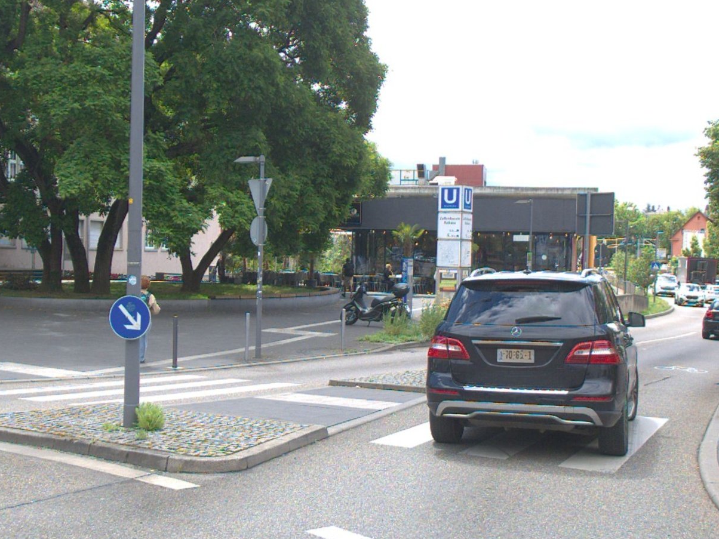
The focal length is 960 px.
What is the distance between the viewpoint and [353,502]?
23.1 feet

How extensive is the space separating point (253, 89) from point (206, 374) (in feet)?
38.3

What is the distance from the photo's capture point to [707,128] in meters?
17.2

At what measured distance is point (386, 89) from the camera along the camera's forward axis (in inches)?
1301

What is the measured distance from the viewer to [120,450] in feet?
28.3

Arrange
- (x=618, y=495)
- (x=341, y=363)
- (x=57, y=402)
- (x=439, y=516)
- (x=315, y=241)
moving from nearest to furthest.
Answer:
(x=439, y=516) < (x=618, y=495) < (x=57, y=402) < (x=341, y=363) < (x=315, y=241)

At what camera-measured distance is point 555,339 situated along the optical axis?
875 centimetres

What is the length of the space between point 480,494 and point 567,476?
109 centimetres

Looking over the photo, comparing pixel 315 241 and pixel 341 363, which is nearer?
pixel 341 363

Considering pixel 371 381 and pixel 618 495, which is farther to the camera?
pixel 371 381

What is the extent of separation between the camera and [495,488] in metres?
7.86

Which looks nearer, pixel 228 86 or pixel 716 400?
pixel 716 400

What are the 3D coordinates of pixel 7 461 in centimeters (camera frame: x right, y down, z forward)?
(-308, 160, 824)

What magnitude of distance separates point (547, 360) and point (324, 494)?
102 inches

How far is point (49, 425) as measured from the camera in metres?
9.52

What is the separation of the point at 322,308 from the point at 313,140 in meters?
7.29

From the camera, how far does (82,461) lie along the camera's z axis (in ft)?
27.2

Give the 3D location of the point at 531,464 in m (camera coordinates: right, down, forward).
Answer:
(1.57, 1.70, 8.92)

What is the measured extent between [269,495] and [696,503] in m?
3.25

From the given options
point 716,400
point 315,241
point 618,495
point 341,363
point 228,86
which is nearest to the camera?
point 618,495

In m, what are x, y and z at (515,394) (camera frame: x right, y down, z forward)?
(1.40, 1.07, 8.76)

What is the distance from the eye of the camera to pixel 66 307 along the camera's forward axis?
2835 centimetres

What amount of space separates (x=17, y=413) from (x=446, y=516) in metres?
5.82
